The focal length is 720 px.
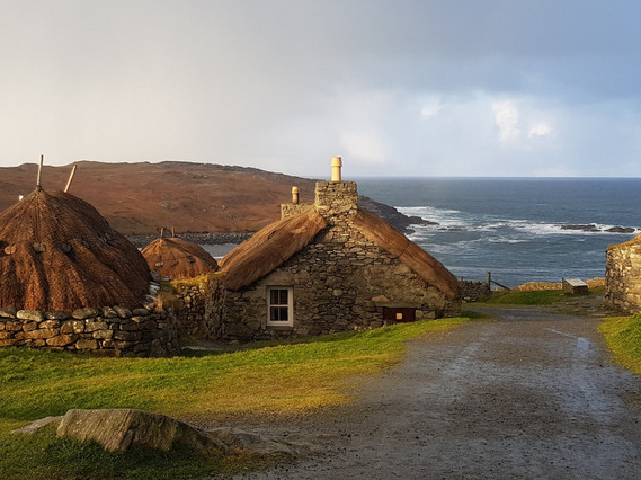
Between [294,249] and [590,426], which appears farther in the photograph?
[294,249]

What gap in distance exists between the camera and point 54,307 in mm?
17622

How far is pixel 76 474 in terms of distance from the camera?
27.4ft

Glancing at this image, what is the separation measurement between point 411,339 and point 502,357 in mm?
3056

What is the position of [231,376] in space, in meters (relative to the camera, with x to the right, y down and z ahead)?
(-1.82, 2.74, 14.67)

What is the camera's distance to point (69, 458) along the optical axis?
867 centimetres

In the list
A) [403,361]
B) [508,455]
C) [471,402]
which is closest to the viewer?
[508,455]

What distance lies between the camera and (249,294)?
26.5 metres

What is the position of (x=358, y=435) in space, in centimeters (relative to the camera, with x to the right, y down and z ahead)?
(49, 273, 1062)

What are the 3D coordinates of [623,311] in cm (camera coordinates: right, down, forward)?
(1282, 296, 3376)

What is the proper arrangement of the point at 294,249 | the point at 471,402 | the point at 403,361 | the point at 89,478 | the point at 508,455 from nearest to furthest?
the point at 89,478 → the point at 508,455 → the point at 471,402 → the point at 403,361 → the point at 294,249

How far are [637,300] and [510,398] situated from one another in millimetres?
22214

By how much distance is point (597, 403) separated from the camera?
42.5 ft

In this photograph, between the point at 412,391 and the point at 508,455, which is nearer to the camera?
the point at 508,455

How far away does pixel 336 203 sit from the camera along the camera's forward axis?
26.9 metres

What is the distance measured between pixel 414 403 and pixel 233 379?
373 cm

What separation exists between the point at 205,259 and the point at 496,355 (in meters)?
20.2

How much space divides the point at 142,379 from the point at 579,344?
36.8 feet

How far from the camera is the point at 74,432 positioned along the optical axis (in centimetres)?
912

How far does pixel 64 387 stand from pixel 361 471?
6422 millimetres

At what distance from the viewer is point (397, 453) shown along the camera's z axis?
32.4 ft

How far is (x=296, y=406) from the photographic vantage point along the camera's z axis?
12150 mm

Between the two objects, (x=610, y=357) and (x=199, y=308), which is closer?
(x=610, y=357)
